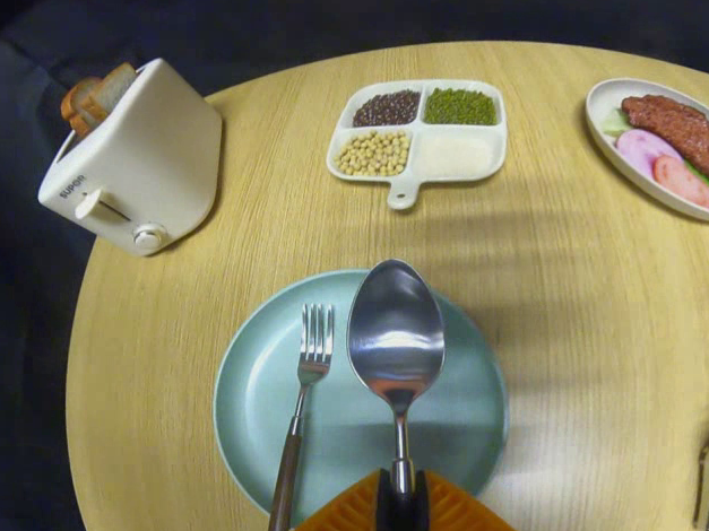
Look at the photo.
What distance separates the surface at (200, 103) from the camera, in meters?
Estimated at 0.386 m.
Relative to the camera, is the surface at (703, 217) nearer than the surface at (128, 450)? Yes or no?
Yes
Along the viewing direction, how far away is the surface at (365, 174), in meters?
About 0.317 m.
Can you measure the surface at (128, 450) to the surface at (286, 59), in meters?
About 0.720 m.
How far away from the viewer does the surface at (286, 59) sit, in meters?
The camera is 0.583 m from the surface at (286, 59).
